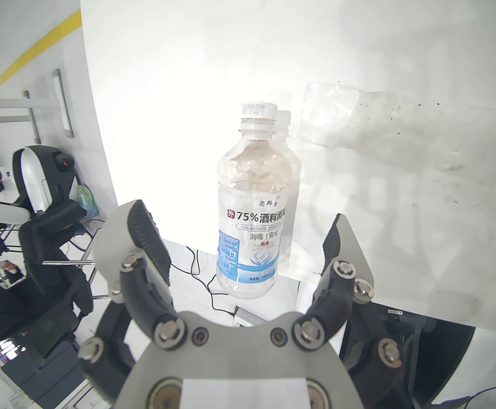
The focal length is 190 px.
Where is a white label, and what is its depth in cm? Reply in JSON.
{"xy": [250, 217], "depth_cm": 15.2}
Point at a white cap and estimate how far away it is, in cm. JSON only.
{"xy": [257, 110], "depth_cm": 13.8}
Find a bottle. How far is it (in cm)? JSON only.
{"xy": [254, 172], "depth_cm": 14.8}
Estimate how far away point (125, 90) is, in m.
0.240
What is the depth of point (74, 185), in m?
1.447
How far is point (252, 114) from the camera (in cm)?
14.1
